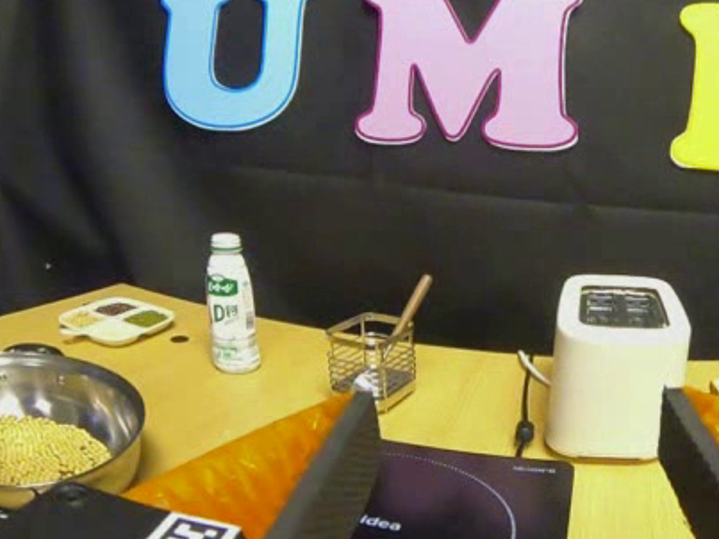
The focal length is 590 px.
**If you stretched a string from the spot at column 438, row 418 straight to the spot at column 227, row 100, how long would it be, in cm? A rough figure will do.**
70

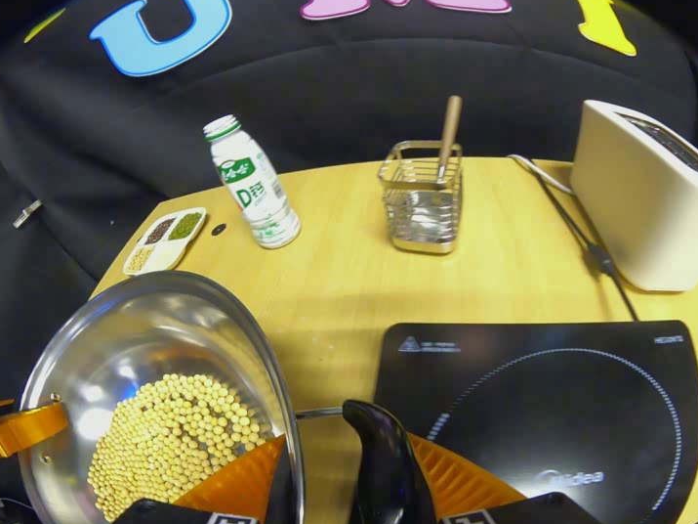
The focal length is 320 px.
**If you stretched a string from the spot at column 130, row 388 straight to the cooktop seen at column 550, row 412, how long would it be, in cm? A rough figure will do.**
33

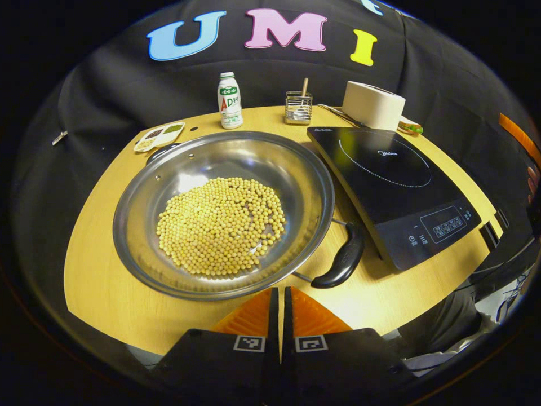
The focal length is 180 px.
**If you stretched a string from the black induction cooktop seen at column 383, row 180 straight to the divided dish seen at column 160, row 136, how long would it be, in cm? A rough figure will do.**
59

